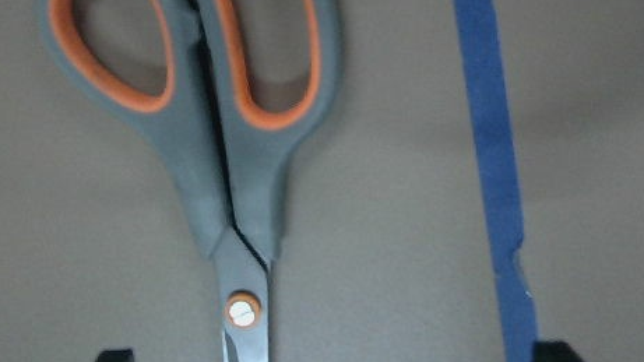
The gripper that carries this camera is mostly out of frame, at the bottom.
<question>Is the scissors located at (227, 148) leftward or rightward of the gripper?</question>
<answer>left</answer>
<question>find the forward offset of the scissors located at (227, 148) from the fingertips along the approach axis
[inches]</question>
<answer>0.8</answer>
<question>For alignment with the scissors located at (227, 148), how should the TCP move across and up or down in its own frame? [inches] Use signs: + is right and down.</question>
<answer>(-1.1, -1.9)</answer>
